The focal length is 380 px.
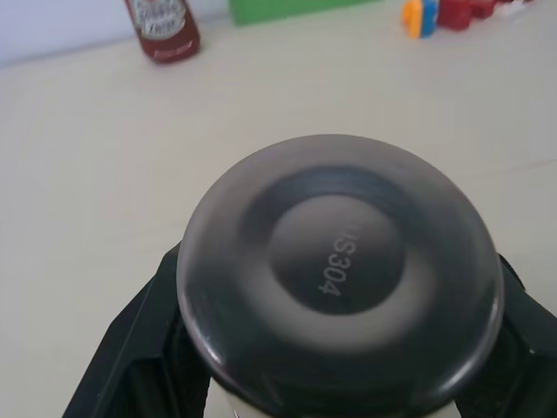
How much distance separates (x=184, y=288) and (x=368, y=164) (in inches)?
1.53

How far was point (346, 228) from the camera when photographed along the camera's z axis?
0.207 feet

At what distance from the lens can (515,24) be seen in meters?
0.373

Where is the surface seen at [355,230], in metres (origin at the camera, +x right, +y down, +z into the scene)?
(0.013, 0.004, 0.063)

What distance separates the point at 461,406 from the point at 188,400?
2.06 inches

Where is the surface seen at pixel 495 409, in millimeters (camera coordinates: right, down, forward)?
(39, 37, 66)

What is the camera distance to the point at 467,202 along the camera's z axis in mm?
68

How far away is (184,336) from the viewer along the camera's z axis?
64 mm

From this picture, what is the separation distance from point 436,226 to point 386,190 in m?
0.010

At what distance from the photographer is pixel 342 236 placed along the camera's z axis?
0.063 m

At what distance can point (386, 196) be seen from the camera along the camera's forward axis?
65 millimetres

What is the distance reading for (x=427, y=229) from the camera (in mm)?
62

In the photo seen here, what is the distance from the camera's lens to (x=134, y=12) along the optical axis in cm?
44.0

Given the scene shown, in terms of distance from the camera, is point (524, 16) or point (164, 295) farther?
point (524, 16)

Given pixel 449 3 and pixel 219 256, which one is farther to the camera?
pixel 449 3

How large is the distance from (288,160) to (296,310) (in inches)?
1.09

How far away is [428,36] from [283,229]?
411mm

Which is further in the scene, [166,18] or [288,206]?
[166,18]

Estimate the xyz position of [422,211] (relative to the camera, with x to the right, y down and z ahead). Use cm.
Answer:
(2.5, 0.0, 6.4)

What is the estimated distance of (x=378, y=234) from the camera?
0.204ft
